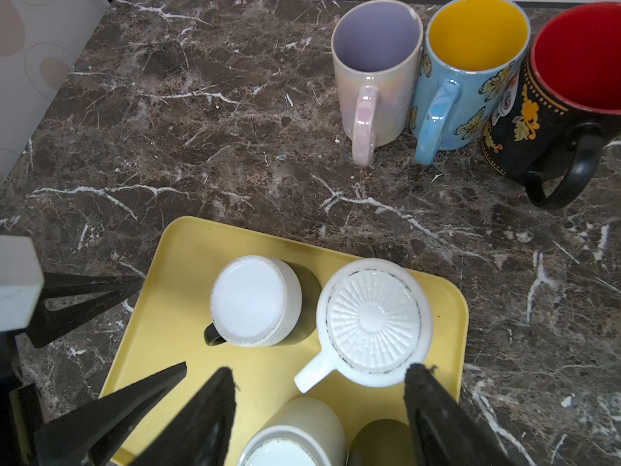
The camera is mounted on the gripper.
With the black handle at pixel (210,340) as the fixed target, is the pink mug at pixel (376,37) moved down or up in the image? Down.
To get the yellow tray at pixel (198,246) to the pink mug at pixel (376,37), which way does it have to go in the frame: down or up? Up.
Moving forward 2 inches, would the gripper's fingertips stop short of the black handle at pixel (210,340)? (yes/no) Yes.
